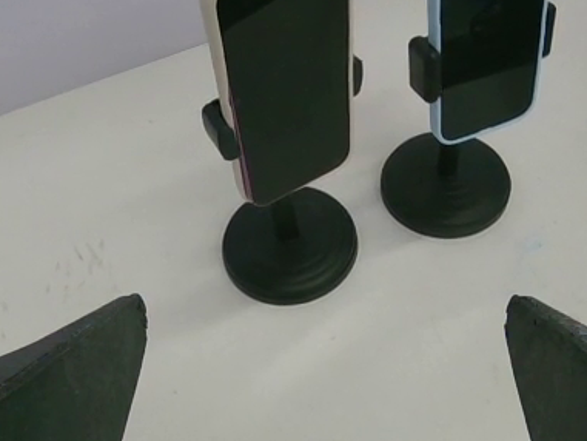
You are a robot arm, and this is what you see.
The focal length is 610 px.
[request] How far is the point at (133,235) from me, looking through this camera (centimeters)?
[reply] 53.5
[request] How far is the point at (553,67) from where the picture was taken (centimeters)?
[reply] 60.6
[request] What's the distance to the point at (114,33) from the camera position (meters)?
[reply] 0.645
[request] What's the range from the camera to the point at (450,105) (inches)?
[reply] 14.8
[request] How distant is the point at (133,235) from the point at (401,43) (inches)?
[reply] 13.7
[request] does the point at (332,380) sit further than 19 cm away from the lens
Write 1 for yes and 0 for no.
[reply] 1
